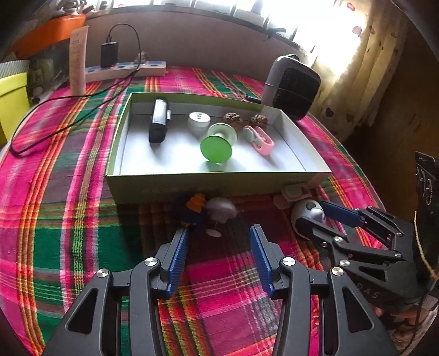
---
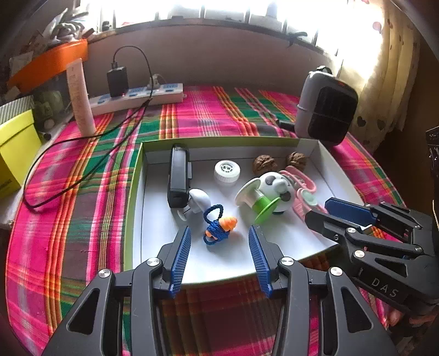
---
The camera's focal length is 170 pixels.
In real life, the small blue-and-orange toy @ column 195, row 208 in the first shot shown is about 0.024 metres long.
